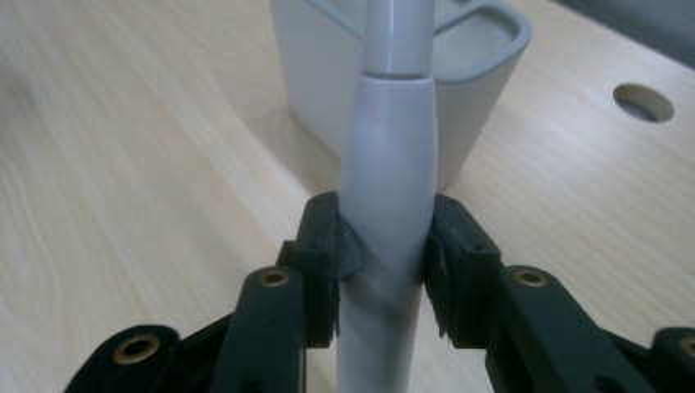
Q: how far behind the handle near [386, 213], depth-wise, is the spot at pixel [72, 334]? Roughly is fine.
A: The difference in camera distance, the spot at pixel [72, 334] minus the handle near [386, 213], is 11 cm.
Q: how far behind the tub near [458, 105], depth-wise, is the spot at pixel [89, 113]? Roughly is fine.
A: The difference in camera distance, the spot at pixel [89, 113] minus the tub near [458, 105], is 12 cm.
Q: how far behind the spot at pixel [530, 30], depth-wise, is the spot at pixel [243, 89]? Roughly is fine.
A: The difference in camera distance, the spot at pixel [243, 89] minus the spot at pixel [530, 30], is 14 cm.
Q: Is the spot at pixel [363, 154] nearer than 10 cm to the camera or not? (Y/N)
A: Y.
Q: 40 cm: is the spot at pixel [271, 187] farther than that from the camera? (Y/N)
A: N.
